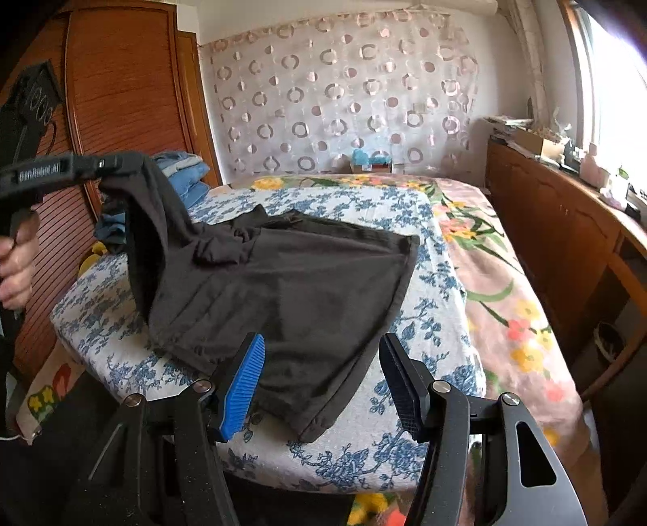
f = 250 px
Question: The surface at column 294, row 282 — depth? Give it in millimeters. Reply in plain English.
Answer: From the lens, the surface at column 294, row 282 is about 272 millimeters away.

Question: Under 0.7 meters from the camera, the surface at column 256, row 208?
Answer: yes

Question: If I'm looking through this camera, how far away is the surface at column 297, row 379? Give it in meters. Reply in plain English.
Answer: Along the camera's viewing axis, the surface at column 297, row 379 is 0.189 meters out.

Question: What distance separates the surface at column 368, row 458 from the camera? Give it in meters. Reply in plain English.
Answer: The surface at column 368, row 458 appears at a camera distance of 0.137 meters.

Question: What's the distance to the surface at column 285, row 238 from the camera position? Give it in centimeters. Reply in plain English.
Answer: The camera sees the surface at column 285, row 238 at a depth of 33.5 centimeters.

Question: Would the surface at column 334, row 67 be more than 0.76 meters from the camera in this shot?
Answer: yes

